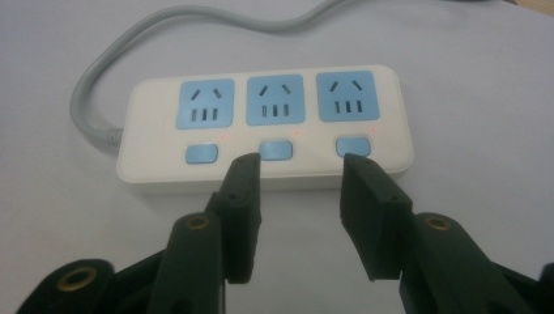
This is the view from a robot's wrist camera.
In this image, the depth of the white power strip at (x=260, y=124) is roughly 6.5 in.
The spot at (x=22, y=81) lies at roughly 9.0 in from the camera.
Of the spot at (x=350, y=187) and the spot at (x=319, y=281), the one sitting further away is the spot at (x=319, y=281).
From the viewpoint of this photo, the spot at (x=234, y=18) is 9.1 in away.
From the look of it, the spot at (x=537, y=241) is 6.2 in from the camera.
